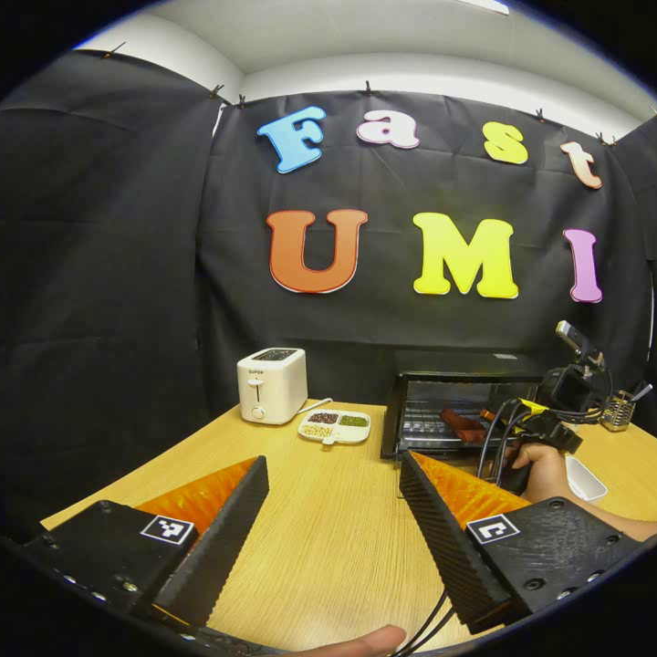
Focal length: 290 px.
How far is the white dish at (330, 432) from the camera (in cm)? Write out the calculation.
Physical size ≈ 15.3 cm
Edges: (297, 427), (370, 427)
Size in pixels = 370 - 297 = 73 px
Depth = focal length · physical size / size in pixels = 290 · 15.3 / 73 = 60.8 cm
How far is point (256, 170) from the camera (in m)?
0.85
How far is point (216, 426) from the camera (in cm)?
58.2
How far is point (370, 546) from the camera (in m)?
0.26
